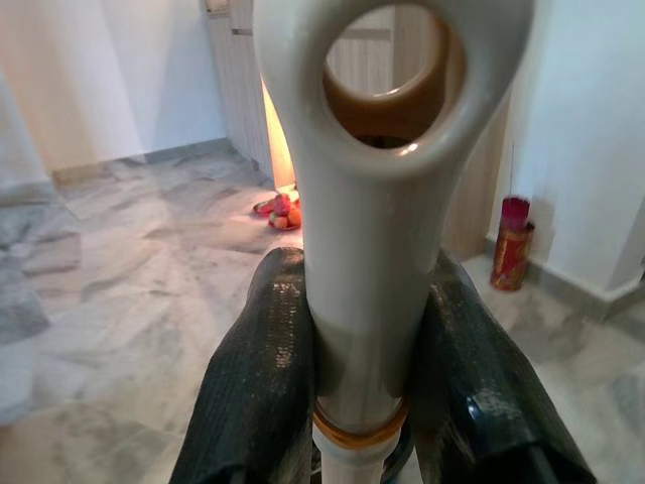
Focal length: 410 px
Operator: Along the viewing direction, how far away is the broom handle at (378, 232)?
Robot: 2.2 in
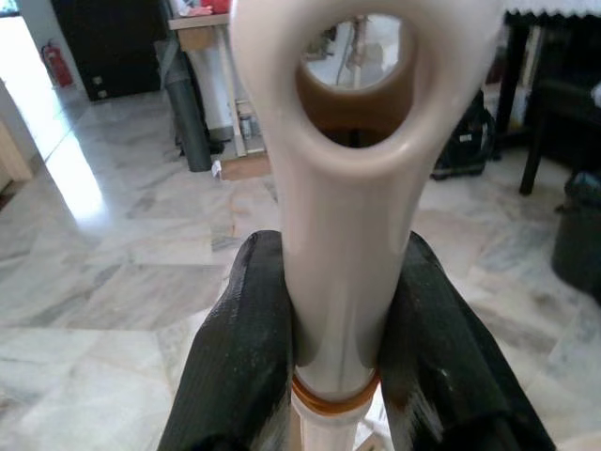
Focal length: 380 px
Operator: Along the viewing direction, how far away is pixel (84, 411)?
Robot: 35.6 in
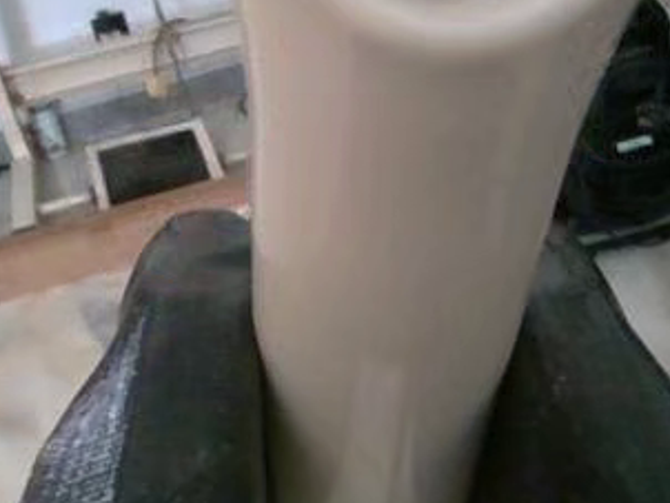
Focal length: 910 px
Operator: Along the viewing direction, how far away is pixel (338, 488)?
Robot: 3.1 in
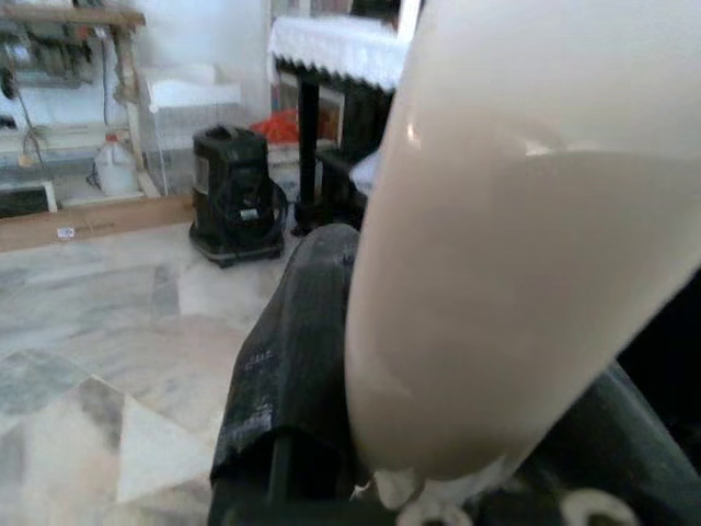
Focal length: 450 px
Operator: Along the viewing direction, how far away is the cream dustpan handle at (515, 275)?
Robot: 2.6 in
